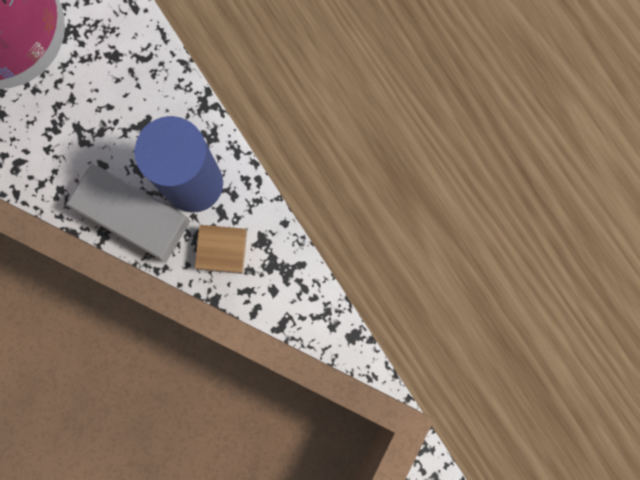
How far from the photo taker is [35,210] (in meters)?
0.493

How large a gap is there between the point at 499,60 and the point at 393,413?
0.941 m

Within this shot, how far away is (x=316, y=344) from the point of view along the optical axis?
48.6 cm

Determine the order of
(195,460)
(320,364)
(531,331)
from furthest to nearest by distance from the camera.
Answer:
(531,331) → (195,460) → (320,364)

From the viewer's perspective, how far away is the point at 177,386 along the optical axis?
480 millimetres

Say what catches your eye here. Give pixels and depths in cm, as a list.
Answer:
- cylinder (179, 163): 41.4 cm

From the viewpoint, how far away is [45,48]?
0.484 meters

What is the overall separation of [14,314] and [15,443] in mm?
63

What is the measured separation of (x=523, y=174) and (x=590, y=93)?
0.461 ft

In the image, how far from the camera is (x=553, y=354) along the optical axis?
123.0 cm

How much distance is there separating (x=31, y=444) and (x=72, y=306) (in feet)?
0.230

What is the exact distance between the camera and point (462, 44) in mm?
1276

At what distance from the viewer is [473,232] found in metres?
1.247

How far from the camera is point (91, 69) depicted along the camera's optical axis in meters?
0.501

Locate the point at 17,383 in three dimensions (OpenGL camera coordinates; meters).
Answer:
(-0.150, -0.071, -0.480)

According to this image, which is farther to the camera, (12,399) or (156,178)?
(12,399)

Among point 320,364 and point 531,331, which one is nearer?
point 320,364

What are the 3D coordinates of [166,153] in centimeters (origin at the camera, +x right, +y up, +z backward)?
(-6.6, 3.7, -41.4)
